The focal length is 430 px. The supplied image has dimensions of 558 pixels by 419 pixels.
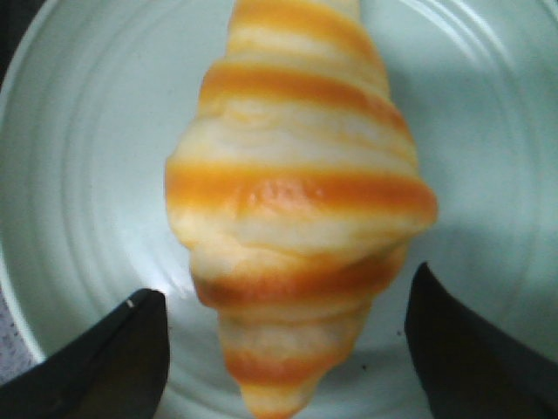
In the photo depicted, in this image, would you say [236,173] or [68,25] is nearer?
[236,173]

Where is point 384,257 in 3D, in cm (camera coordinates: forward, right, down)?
(11.3, 2.8, 1.5)

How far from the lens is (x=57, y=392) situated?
6.9 centimetres

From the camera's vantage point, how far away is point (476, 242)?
0.152 metres

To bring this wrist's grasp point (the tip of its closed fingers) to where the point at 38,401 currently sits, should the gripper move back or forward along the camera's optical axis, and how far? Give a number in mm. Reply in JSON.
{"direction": "back", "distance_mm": 50}

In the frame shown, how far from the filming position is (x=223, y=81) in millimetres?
116

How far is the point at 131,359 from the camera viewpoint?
0.304 feet

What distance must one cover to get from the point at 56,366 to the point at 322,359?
6.2 cm

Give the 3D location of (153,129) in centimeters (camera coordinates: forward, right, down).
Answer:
(15.8, -4.5, -2.6)

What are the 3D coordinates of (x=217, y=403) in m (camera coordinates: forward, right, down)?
(0.140, -0.019, 0.066)

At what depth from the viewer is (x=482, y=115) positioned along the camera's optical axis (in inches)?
6.09

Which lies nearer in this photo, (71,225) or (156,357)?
(156,357)

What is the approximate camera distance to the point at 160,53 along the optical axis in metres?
0.158

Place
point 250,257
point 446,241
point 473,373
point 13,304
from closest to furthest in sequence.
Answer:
point 473,373
point 250,257
point 13,304
point 446,241

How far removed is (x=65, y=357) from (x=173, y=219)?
4.1 cm

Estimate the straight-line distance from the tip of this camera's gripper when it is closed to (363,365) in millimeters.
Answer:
47

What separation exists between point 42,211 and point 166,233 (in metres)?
0.041

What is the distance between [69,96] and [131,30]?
1.26 inches

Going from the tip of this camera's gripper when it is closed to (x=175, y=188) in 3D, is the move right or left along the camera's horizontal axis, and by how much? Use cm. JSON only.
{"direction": "left", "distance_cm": 2.9}

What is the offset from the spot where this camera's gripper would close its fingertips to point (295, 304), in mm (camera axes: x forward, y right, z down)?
(-12, 2, -7)

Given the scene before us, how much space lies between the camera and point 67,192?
0.494ft

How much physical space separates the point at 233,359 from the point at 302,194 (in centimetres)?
4.8

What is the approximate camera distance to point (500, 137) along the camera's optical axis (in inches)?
6.03

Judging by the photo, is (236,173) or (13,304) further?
(13,304)

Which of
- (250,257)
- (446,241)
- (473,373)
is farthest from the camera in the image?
(446,241)

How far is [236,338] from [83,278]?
0.215ft

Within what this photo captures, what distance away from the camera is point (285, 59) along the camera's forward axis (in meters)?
0.115
